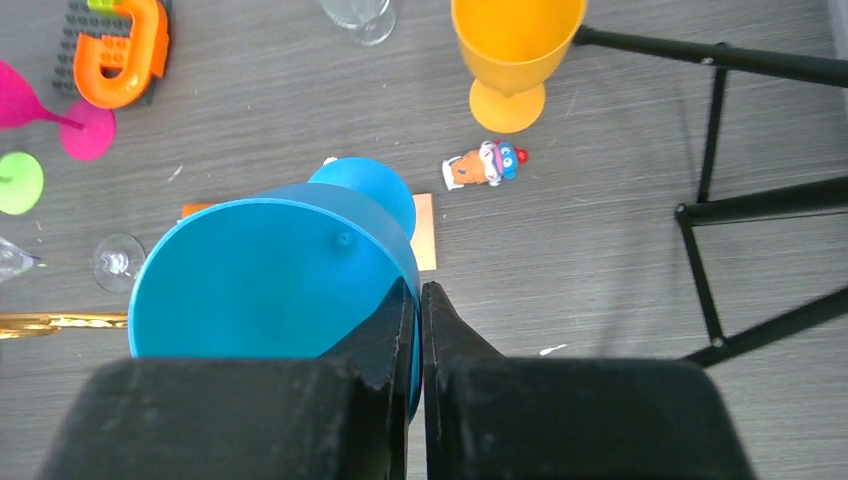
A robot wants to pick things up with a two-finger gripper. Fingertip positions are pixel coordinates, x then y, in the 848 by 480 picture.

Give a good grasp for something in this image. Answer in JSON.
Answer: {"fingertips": [[473, 142], [497, 197]]}

